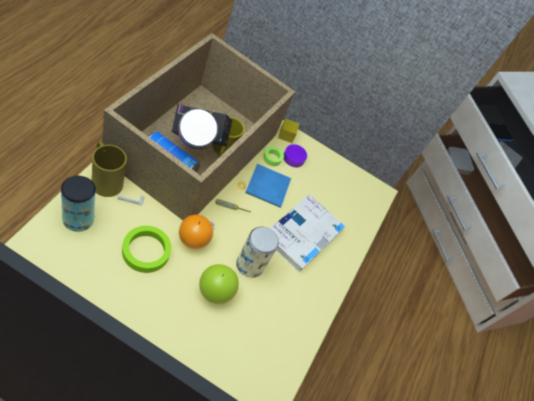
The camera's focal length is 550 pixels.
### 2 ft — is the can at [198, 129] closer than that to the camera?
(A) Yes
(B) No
B

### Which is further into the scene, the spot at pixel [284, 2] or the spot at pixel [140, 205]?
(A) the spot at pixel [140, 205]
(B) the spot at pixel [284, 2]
B

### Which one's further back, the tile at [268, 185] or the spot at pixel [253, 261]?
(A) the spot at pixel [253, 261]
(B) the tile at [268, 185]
B

